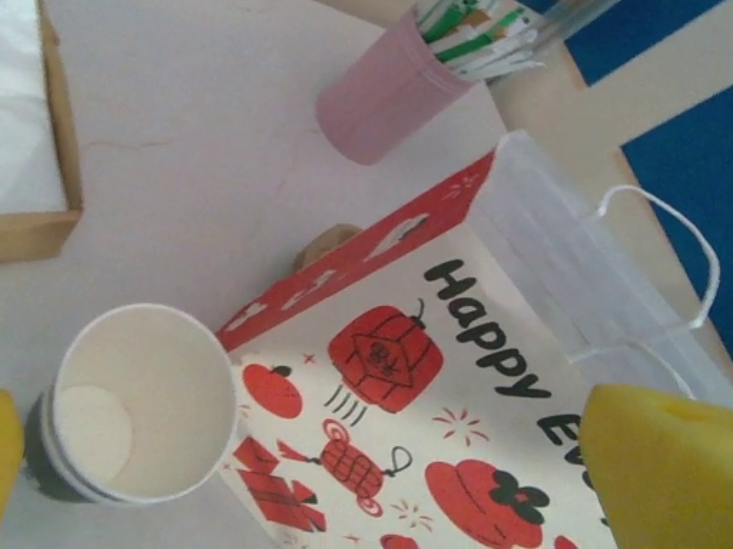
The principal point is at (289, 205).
- Relative to the point where the closed fingertips meet, find the position of the takeout coffee cup along the camera axes x right, y down, z forward. Give the answer in centimeters.
= (-8.8, 8.0, 23.7)
